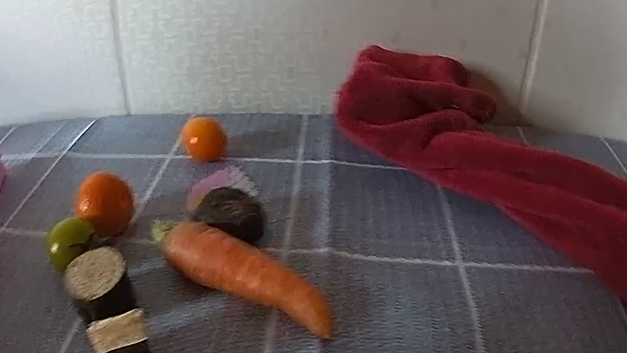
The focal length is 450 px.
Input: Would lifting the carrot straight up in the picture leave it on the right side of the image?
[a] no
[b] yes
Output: [a]
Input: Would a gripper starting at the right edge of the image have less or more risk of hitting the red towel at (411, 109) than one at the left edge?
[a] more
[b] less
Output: [a]
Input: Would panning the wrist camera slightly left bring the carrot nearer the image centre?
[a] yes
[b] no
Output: [a]
